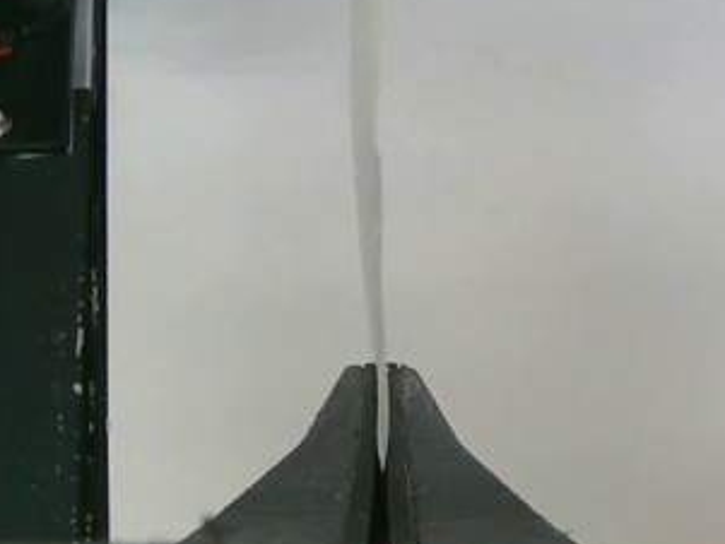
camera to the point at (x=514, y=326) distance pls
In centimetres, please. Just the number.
49.6
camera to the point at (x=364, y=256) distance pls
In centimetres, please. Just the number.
50.4
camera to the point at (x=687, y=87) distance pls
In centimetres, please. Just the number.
57.4
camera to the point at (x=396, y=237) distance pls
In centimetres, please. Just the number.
51.2
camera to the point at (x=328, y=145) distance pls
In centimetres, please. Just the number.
53.2
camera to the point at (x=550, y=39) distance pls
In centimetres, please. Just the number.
57.9
